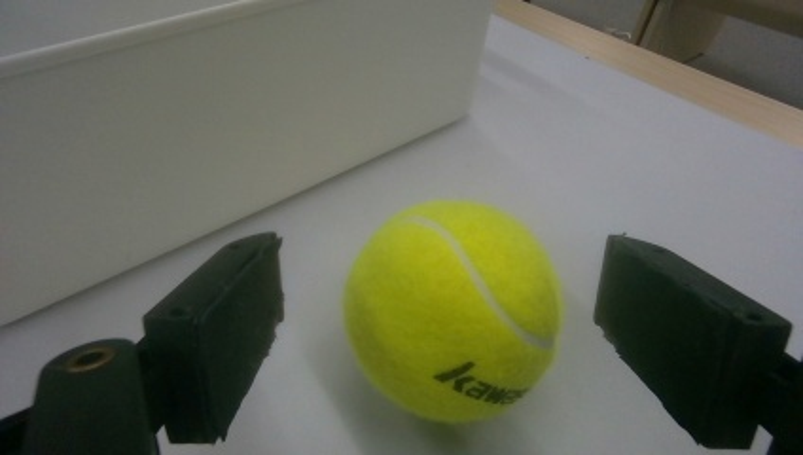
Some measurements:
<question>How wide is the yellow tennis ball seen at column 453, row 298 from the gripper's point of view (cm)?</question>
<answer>Approximately 5.9 centimeters.</answer>
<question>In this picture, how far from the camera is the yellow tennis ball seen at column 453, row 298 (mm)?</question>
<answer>Approximately 100 millimeters.</answer>
